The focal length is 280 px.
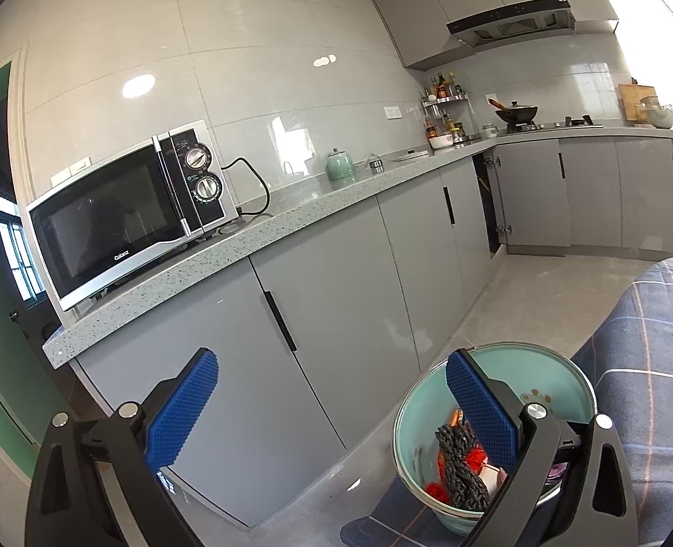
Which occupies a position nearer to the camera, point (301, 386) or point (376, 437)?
point (301, 386)

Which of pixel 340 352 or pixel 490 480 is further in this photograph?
pixel 340 352

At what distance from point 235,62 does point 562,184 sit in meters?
1.884

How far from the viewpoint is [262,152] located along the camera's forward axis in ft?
3.766

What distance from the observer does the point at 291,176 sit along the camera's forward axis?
4.125ft

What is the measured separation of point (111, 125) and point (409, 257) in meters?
1.201

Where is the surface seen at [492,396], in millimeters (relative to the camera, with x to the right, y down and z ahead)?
(52, 40, 77)

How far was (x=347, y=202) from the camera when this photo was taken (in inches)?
25.91

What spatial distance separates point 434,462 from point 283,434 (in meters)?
0.431

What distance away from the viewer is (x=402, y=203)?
2.736 feet

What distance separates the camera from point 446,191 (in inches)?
40.22

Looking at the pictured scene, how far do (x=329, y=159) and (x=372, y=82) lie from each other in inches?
31.32

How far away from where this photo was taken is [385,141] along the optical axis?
1650mm

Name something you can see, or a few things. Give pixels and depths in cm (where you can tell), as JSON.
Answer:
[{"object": "grey counter", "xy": [284, 218], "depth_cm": 55.4}, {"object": "green kettle", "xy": [342, 165], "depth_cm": 128.7}, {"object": "light green trash bin", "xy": [555, 375], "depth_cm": 25.0}, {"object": "stove", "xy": [522, 128]}, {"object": "blue plaid cloth", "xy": [652, 338]}, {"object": "spice rack", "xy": [445, 108], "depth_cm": 197.8}]

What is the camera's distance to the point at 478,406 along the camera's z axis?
0.083 metres

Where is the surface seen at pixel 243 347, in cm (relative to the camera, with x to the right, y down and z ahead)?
(-18.7, 14.9, 53.8)

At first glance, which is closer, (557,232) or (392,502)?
(392,502)

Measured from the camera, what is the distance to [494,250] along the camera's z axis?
1.713m
